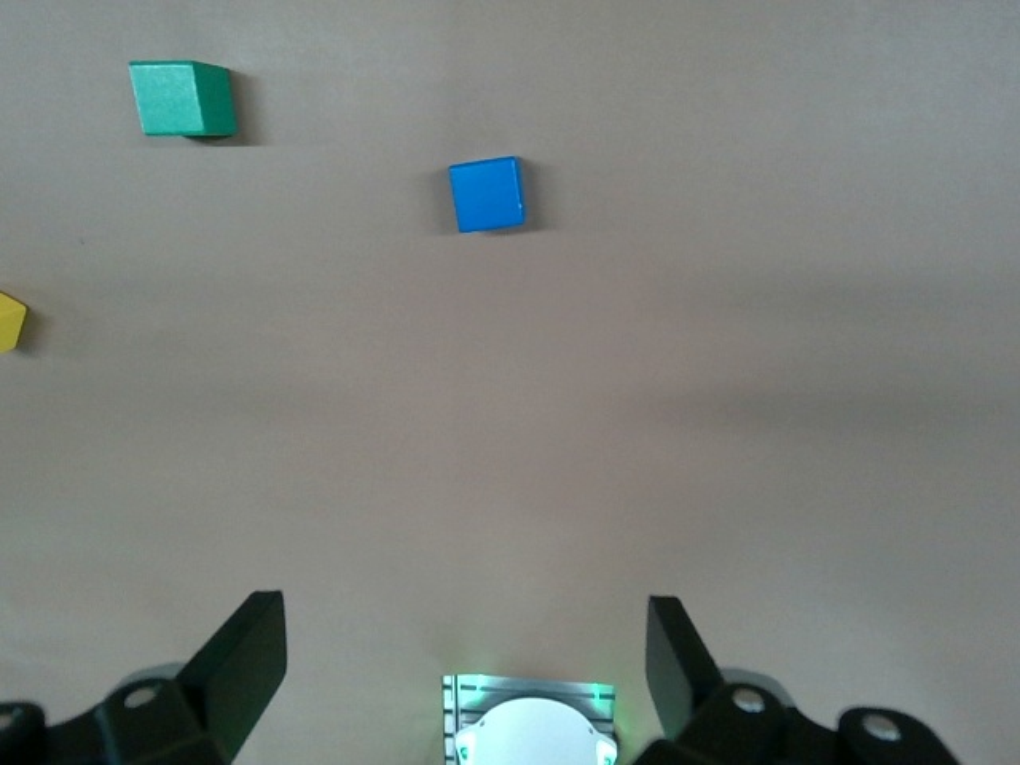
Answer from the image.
When the small blue cube at (486, 184) is pulled away from the green cube at (182, 96), which side of the small blue cube at (486, 184) goes last, right or left? left
Suppose the frame were flipped horizontally; would the small blue cube at (486, 184) then be rightward of the green cube at (182, 96)? no
